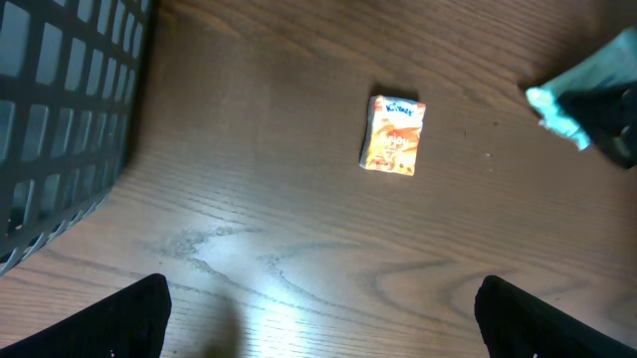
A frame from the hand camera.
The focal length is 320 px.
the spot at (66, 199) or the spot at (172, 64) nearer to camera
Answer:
The spot at (66, 199).
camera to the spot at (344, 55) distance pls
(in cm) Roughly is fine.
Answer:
Around 32 centimetres.
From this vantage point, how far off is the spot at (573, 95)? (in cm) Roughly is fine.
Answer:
Around 31 centimetres.
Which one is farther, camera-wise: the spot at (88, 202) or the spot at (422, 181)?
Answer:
The spot at (422, 181).
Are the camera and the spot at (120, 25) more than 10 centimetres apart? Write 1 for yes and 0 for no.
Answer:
1
